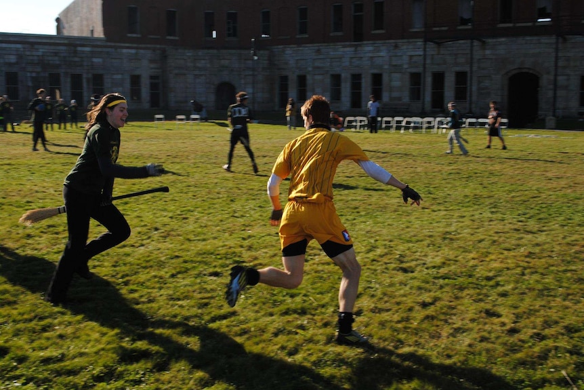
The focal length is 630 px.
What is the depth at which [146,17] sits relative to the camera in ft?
172

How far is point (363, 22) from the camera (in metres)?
47.4

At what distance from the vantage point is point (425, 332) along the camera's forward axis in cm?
560

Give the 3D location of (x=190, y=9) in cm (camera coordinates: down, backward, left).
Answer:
(-1583, -5341, 864)

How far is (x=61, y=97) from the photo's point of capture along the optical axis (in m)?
45.7

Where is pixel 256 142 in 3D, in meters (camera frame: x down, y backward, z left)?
(-2.08, -24.69, 1.40)

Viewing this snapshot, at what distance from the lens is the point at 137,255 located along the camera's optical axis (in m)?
7.89

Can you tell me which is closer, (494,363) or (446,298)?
(494,363)

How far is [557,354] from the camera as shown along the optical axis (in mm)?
5160

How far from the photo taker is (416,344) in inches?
211

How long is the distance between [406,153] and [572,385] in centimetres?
1634

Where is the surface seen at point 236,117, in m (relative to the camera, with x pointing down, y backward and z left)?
(-1.87, -15.16, 1.35)

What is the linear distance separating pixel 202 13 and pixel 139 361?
51798mm

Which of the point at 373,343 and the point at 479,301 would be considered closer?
the point at 373,343

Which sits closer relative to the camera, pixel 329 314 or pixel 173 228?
pixel 329 314

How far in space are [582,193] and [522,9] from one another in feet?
106

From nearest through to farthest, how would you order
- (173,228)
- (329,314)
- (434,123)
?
(329,314) → (173,228) → (434,123)

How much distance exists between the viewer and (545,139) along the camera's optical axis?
2667 centimetres

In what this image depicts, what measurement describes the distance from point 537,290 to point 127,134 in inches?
936

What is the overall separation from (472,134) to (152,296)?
85.6 ft

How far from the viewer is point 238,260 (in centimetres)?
777

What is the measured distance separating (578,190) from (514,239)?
5216 mm

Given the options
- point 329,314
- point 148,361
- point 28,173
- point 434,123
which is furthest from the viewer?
point 434,123
